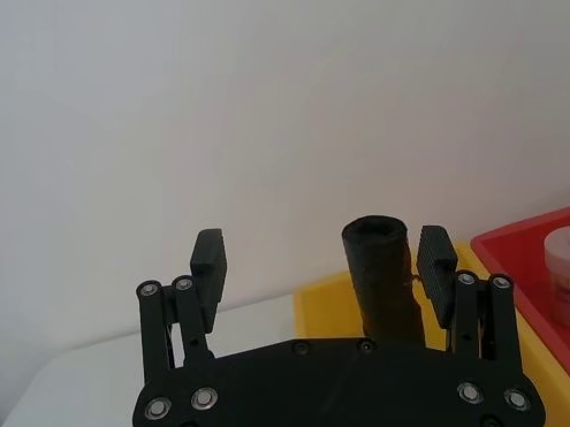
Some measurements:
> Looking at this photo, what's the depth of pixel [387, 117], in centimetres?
46.4
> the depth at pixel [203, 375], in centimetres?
11.1
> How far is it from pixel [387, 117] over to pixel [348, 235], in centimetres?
18.2
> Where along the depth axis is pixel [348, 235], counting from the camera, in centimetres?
33.7
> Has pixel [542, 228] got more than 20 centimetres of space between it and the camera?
yes
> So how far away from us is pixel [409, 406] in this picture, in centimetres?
9.8
